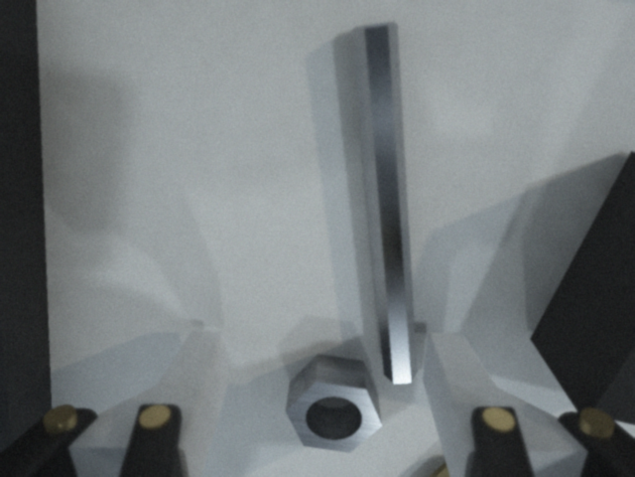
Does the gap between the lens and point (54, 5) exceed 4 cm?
Yes

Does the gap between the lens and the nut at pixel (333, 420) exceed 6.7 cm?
Yes

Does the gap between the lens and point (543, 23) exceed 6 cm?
Yes

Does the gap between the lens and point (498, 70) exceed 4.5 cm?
Yes

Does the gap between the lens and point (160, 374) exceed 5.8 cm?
Yes

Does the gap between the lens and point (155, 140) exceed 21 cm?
No

